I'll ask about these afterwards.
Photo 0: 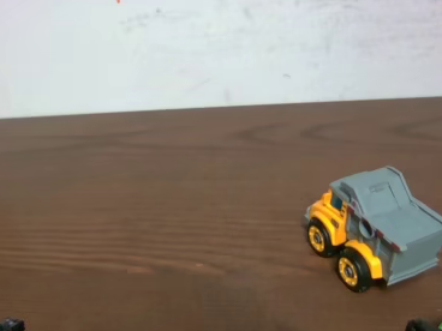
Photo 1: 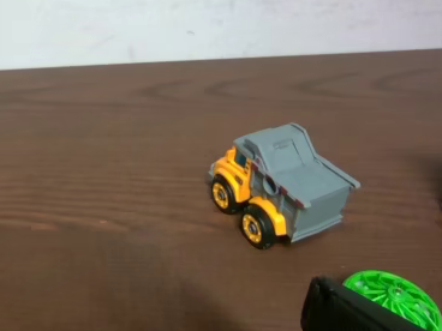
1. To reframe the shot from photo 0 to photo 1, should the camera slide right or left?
right
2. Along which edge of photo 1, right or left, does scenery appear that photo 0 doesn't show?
right
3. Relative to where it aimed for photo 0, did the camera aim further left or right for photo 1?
right
